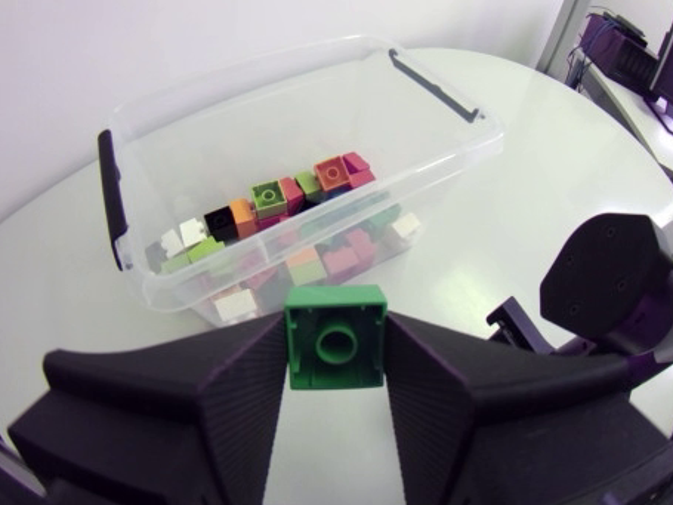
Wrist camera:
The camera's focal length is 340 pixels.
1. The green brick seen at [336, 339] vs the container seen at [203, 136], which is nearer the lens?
green brick
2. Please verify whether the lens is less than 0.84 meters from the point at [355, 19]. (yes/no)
Yes.
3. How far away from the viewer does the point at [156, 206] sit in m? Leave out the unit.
0.259
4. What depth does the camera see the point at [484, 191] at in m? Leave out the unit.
0.431
